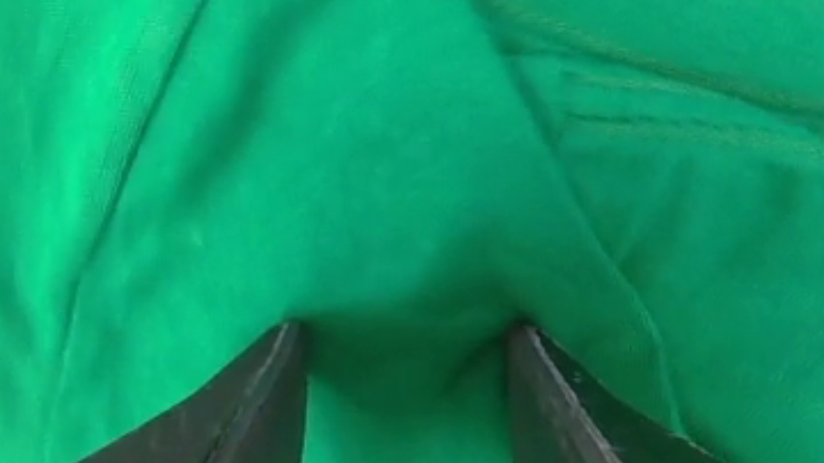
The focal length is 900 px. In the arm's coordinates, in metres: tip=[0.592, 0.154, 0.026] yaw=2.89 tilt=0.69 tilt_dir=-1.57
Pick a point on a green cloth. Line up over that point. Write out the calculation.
Green cloth: at (143, 44)
Spot straight below the gripper: (403, 340)
Gap right in the image ≈ -0.040 m
Gap up in the image ≈ 0.048 m
Image right, in the arm's axes = (cos(yaw), sin(yaw)) = (cos(2.89), sin(2.89)) = (-0.969, 0.249)
Image up, in the arm's axes = (-sin(yaw), cos(yaw)) = (-0.249, -0.969)
Move = gap right × image right + gap up × image up = -0.040 × (-0.969, 0.249) + 0.048 × (-0.249, -0.969) = (0.027, -0.056) m
Goal = tip + move = (0.592, 0.154) + (0.027, -0.056) = (0.619, 0.098) m
Distance to move = √(0.027² + (-0.056)²) = 0.062 m
Lined up before the move (within 0.02 m)? 0.062 ≥ 0.02, so no
